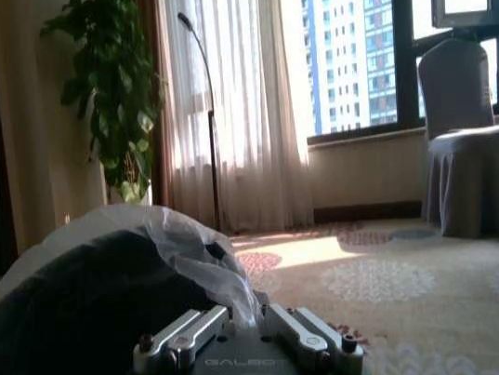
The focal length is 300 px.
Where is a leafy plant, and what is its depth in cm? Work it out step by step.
Position in the image: (113, 78)
Edge pixels: (61, 102), (155, 73)
Size in the image = sqrt((155 - 61)^2 + (102 - 73)^2) = 98 px
Real size ≈ 66.8 cm
Depth = focal length * real size / size in the image = 300 * 66.8 / 98 = 204.5 cm
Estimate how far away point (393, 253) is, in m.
1.491
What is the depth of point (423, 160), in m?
2.051
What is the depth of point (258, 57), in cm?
240.4
